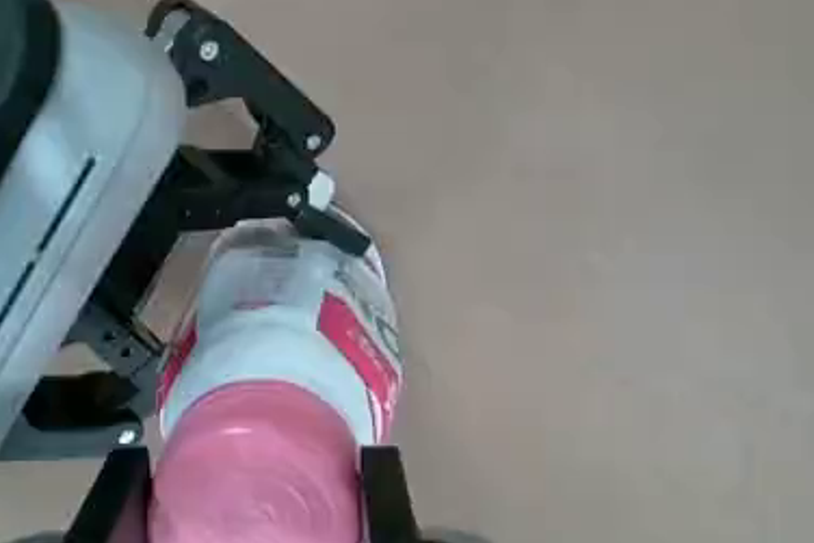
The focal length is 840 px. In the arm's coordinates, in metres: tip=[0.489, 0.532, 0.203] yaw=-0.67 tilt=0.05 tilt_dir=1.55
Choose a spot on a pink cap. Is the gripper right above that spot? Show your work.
Pink cap: at (252, 498)
Going straight down, the gripper lands at: (260, 481)
Gap right in the image ≈ 0.000 m
Gap up in the image ≈ 0.003 m
Image right, in the arm's axes = (cos(yaw), sin(yaw)) = (cos(-0.67), sin(-0.67)) = (0.784, -0.621)
Image up, in the arm's axes = (-sin(yaw), cos(yaw)) = (0.621, 0.784)
Move = gap right · image right + gap up · image up = 0.000 · (0.784, -0.621) + 0.003 · (0.621, 0.784) = (0.002, 0.002) m
New position = tip + move = (0.489, 0.532) + (0.002, 0.002) = (0.491, 0.534) m
Length of the move = √(0.002² + 0.002²) = 0.003 m
Lined up (within 0.02 m)? 0.003 < 0.02, so yes
